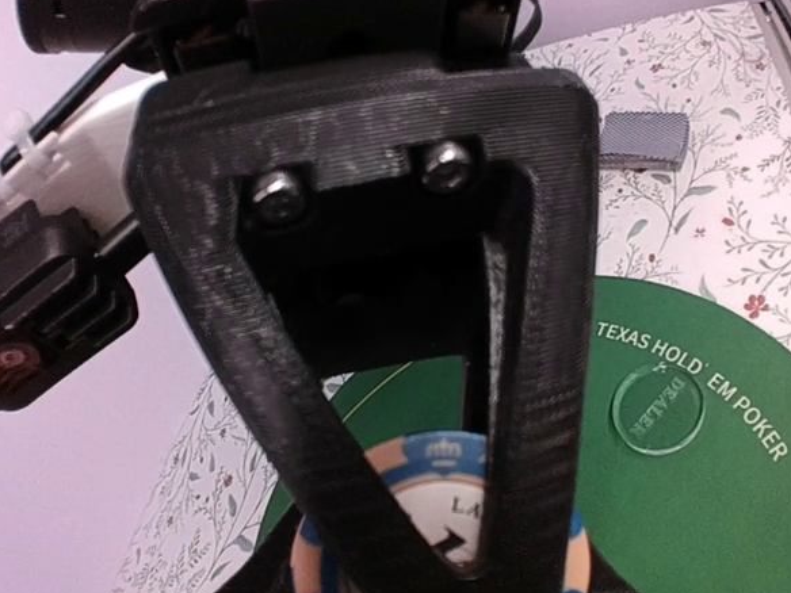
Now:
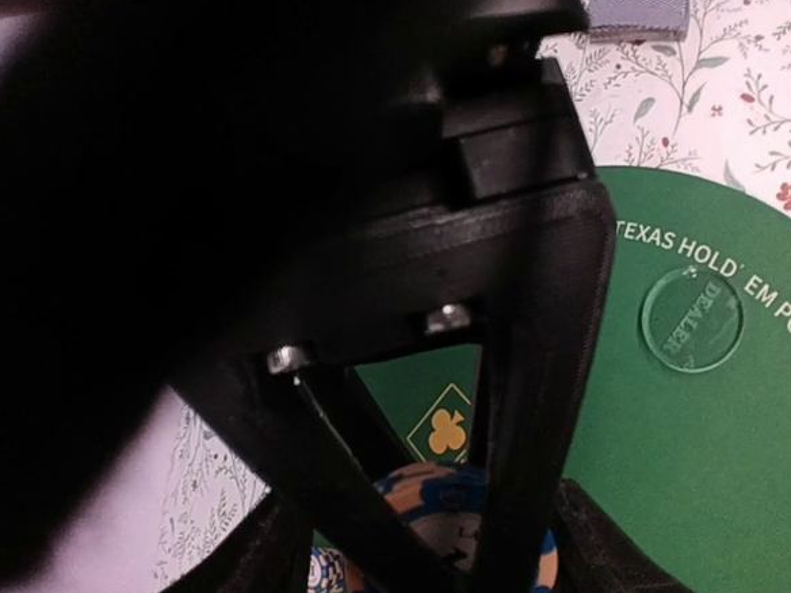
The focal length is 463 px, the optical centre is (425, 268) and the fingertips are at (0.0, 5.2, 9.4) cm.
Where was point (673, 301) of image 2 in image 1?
[642, 392]
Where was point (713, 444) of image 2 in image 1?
[669, 518]
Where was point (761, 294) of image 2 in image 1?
[722, 389]
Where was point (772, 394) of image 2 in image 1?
[727, 475]
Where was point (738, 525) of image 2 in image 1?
out of view
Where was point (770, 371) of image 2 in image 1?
[725, 455]
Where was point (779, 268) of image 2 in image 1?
[740, 367]
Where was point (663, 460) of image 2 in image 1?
[622, 531]
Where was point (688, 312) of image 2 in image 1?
[654, 401]
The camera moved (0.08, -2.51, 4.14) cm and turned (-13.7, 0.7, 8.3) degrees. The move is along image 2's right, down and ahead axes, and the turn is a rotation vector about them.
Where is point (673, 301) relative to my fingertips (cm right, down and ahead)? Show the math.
Same point in image 1: (642, 392)
Lens distortion: too large to triangulate
Depth by eye ~ 23.9 cm
Right of the camera ~ 14.3 cm
Down from the camera ~ 1.9 cm
Offset = (right, down, depth) - fingertips = (14.3, 1.9, 23.9) - (0.0, 5.2, 9.4) = (14.3, -3.3, 14.5) cm
Between the fingers? no
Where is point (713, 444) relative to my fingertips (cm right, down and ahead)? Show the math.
Same point in image 1: (669, 518)
Lens distortion: too large to triangulate
Depth by eye ~ 20.0 cm
Right of the camera ~ 15.2 cm
Down from the camera ~ 9.3 cm
Offset = (right, down, depth) - fingertips = (15.2, 9.3, 20.0) - (0.0, 5.2, 9.4) = (15.2, 4.1, 10.6) cm
Between the fingers? no
